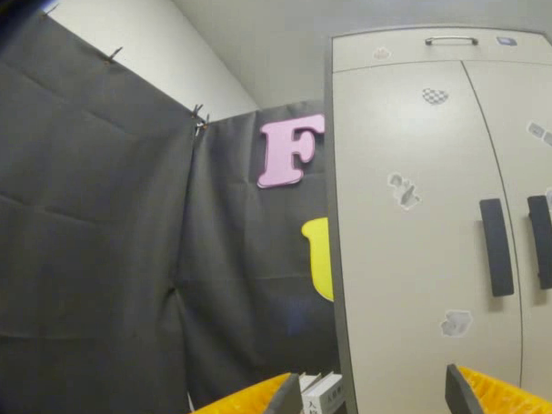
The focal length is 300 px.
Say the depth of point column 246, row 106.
In camera coordinates, point column 246, row 106 has a depth of 2.593 m.
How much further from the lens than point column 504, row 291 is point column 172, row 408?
The front-to-back separation from point column 504, row 291 back to point column 172, row 408 is 0.494 m.
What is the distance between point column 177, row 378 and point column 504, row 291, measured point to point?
The distance separating point column 177, row 378 and point column 504, row 291 is roughly 1.066 m.
